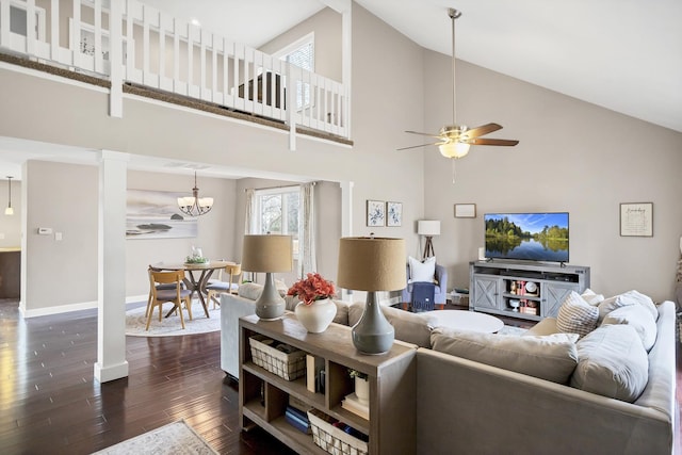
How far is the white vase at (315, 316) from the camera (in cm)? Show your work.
Opposite edges: (294, 313), (336, 313)
Physical span ≈ 26.9 cm
Span in the image = 336 - 294 = 42 px
Focal length ≈ 350 px
Distance from the camera = focal length * physical span / span in the image = 350 * 26.9 / 42 = 224.2 cm
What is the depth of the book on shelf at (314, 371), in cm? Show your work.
Opposite edges: (315, 355), (315, 392)
Physical span ≈ 22.5 cm
Span in the image = 392 - 355 = 37 px
Distance from the camera = focal length * physical span / span in the image = 350 * 22.5 / 37 = 212.8 cm
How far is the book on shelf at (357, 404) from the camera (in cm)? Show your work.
Opposite edges: (342, 400), (369, 416)
Physical span ≈ 17.3 cm
Span in the image = sqrt((369 - 342)^2 + (416 - 400)^2) = 31 px
Distance from the camera = focal length * physical span / span in the image = 350 * 17.3 / 31 = 195.3 cm
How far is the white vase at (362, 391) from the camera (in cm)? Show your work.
Opposite edges: (362, 378), (363, 405)
Physical span ≈ 14.7 cm
Span in the image = sqrt((363 - 362)^2 + (405 - 378)^2) = 27 px
Distance from the camera = focal length * physical span / span in the image = 350 * 14.7 / 27 = 190.6 cm
